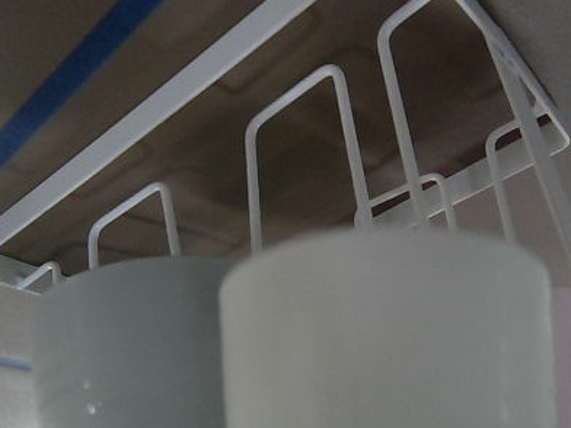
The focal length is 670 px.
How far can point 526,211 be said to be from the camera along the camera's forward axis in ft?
1.102

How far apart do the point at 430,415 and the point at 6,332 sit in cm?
32.7

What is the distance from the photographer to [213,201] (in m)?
0.297

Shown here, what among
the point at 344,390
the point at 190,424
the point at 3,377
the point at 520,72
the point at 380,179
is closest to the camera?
the point at 344,390

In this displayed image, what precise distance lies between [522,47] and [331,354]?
0.175 meters

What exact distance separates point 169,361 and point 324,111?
129mm

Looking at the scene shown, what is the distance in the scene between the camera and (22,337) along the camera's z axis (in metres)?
0.385

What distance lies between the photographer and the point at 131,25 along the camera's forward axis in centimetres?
21.8

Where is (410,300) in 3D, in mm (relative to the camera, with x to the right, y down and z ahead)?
(20, 14, 108)

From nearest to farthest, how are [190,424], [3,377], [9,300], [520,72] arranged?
[190,424]
[520,72]
[9,300]
[3,377]

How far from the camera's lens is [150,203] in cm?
29.2

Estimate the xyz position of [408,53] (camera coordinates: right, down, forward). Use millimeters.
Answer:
(43, -56, 236)

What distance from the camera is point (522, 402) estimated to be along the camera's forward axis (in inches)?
4.41

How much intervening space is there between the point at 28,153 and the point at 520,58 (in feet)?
0.610

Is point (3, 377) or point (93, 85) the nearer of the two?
point (93, 85)

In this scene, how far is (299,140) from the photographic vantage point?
269mm

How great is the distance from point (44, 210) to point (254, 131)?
0.092 meters

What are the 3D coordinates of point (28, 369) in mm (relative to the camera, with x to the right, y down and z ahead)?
(-157, 96, 421)

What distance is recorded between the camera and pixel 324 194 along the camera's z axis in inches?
11.86

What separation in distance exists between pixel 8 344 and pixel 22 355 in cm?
1.8

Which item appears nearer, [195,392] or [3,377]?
[195,392]

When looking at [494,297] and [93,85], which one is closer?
[494,297]

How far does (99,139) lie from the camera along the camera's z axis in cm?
25.6
